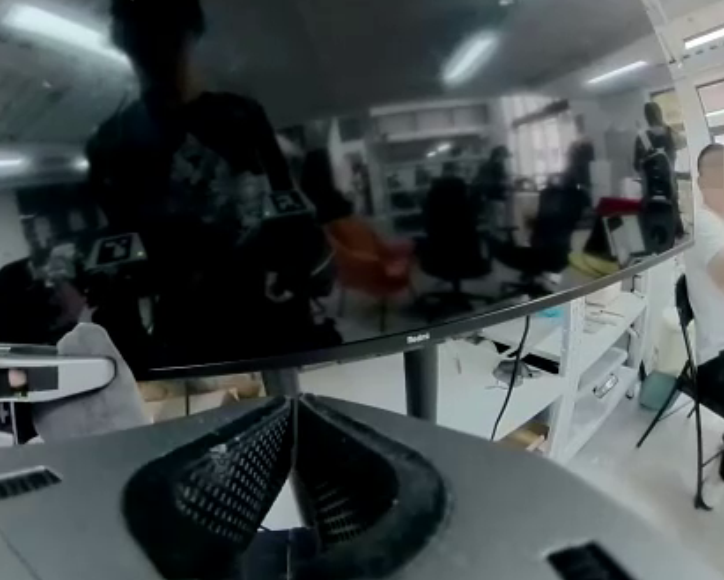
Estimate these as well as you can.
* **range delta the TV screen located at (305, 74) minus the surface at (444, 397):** -636 mm
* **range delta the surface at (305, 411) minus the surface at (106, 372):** -53 mm
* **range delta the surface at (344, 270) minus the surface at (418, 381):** -185 mm
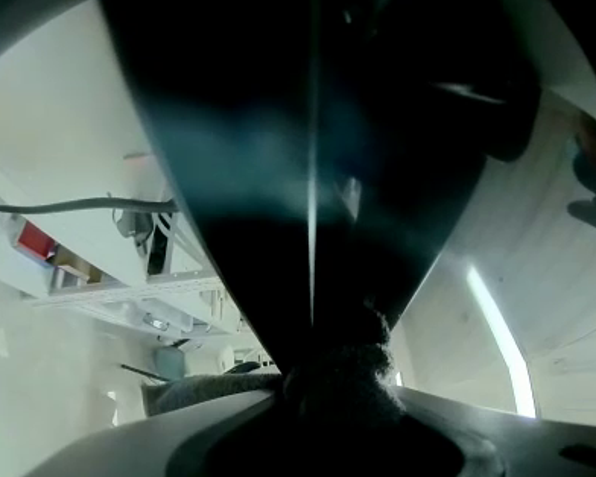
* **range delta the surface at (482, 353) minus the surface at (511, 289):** 286 mm
